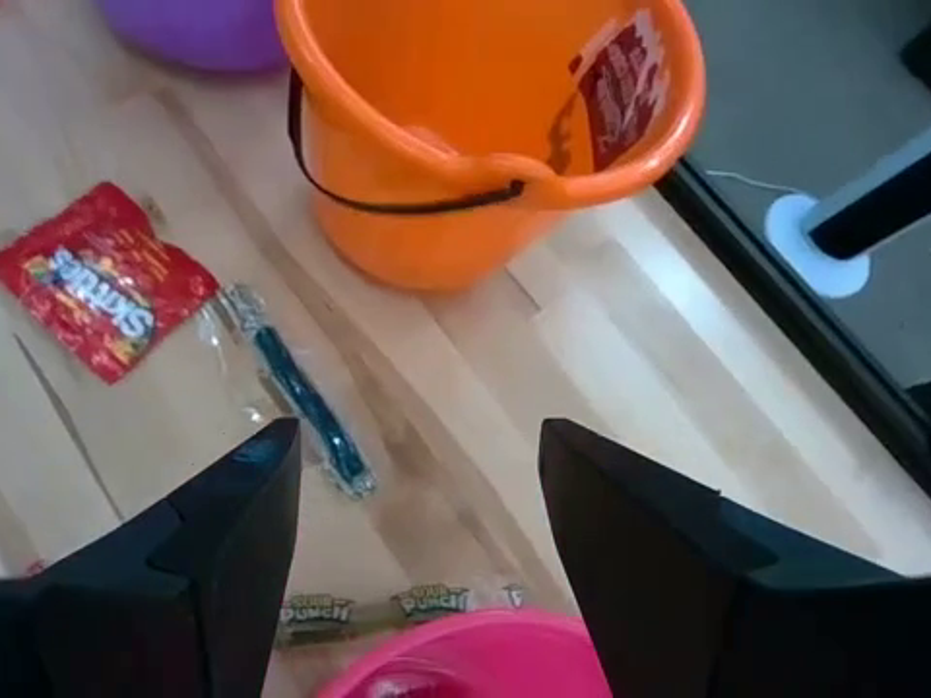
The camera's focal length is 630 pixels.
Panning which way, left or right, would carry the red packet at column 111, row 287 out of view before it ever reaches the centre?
right
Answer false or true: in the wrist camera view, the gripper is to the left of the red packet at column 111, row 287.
false
